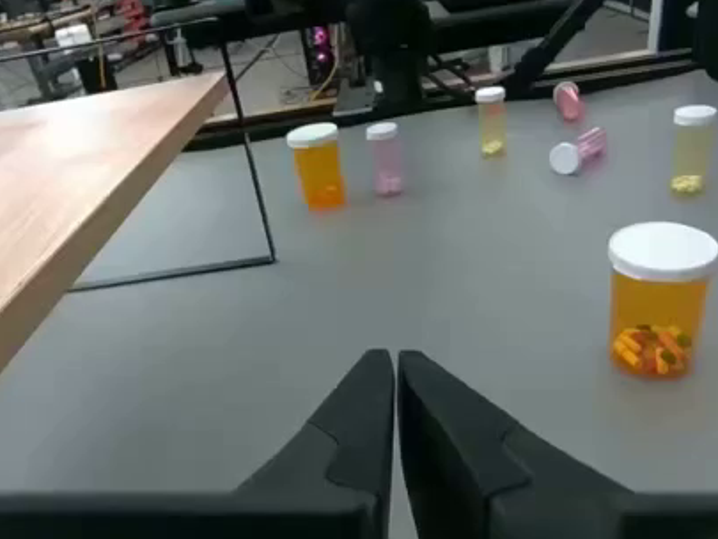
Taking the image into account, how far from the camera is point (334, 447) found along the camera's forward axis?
0.221ft

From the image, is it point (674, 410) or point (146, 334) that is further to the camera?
point (146, 334)

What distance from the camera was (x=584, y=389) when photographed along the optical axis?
373 mm

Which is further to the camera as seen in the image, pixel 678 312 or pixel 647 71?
pixel 647 71

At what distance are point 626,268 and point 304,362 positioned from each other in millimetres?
233

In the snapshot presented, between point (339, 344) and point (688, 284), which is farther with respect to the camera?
point (339, 344)

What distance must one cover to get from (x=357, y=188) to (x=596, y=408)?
0.39 meters

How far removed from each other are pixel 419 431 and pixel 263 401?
343 millimetres

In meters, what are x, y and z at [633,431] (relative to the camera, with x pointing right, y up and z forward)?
(0.161, -0.095, 0.339)

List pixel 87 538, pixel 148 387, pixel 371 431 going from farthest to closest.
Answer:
pixel 148 387 > pixel 371 431 > pixel 87 538

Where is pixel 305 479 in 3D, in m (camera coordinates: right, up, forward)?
(-0.006, -0.022, 0.060)

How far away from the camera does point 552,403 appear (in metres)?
0.37

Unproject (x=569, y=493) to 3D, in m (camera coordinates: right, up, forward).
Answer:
(0.021, -0.022, 0.057)

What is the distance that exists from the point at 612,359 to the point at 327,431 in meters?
0.36

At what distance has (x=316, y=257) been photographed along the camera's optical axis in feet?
1.84

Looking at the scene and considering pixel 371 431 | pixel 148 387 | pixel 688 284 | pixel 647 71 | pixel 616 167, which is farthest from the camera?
pixel 647 71

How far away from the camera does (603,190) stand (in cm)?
58.1

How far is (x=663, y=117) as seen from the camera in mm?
696

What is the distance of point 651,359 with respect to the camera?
0.36 metres

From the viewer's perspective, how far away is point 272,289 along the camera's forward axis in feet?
1.73

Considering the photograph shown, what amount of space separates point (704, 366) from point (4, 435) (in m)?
0.50

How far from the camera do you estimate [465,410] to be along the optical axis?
78 millimetres

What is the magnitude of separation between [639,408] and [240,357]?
0.935 feet
